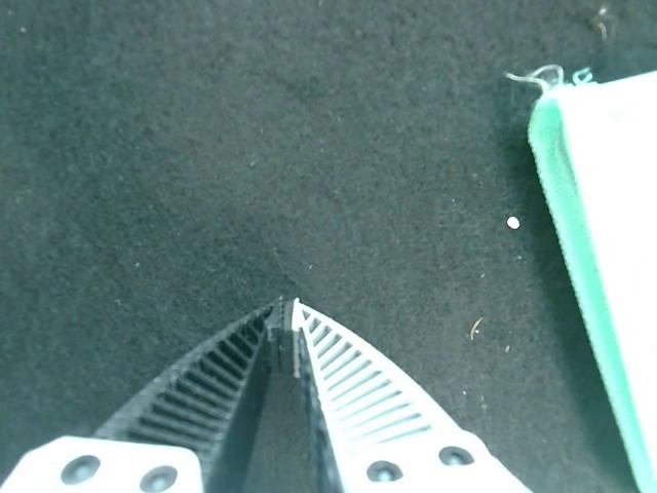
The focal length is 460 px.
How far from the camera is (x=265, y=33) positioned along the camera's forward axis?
0.162m

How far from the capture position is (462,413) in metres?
0.155

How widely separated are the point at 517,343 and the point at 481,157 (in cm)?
6.3

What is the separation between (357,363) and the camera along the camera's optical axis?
10.6 centimetres

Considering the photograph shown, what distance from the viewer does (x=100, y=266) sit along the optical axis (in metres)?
0.161

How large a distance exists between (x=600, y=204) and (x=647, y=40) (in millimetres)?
58

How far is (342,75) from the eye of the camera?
0.524ft

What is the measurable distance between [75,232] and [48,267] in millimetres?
15

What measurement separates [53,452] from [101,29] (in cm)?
14.8

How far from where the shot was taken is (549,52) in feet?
0.510

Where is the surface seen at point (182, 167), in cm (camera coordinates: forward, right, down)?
(16.1, -5.0, -2.9)

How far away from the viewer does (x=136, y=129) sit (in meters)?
0.163

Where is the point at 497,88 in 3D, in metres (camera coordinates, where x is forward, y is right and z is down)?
(0.157, 0.058, -0.055)

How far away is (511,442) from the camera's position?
0.154 metres

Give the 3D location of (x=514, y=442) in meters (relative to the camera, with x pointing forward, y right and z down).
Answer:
(0.154, 0.062, 0.063)

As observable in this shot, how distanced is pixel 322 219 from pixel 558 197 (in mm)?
78

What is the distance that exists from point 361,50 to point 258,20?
3.8cm

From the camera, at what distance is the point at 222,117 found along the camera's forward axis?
0.528 feet
